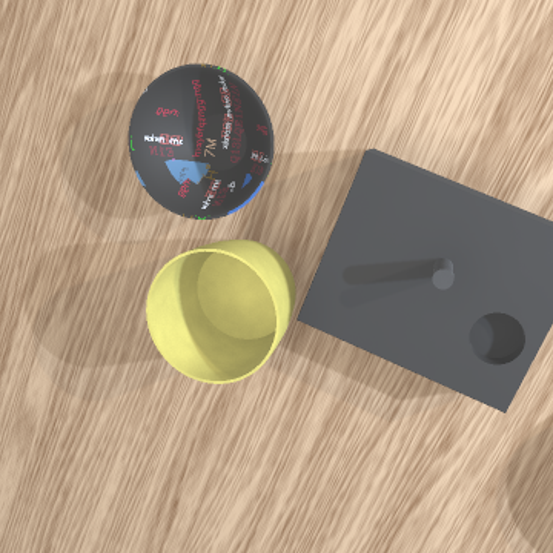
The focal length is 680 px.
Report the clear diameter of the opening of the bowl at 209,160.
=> 4.3 in
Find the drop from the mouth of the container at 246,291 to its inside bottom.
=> 3.3 in
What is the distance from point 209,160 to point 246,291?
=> 4.4 in
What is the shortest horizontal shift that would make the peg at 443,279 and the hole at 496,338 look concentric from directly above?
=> 2.5 in
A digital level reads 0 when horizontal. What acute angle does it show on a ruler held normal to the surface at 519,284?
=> 90 degrees
